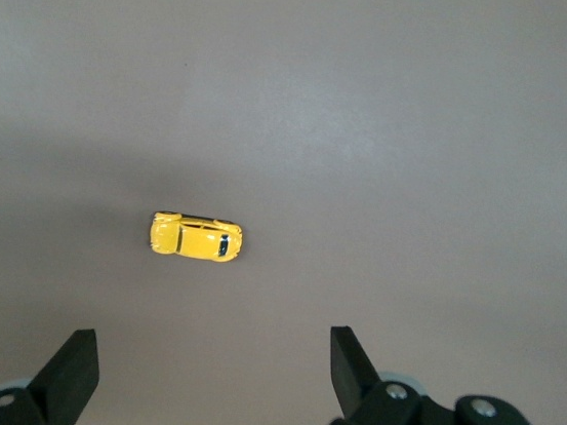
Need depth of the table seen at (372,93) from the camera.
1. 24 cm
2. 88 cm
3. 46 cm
3
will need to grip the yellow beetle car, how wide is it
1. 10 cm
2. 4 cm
2
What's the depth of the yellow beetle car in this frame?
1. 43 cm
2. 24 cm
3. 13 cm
1
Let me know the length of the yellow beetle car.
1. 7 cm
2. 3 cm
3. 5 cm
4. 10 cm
4
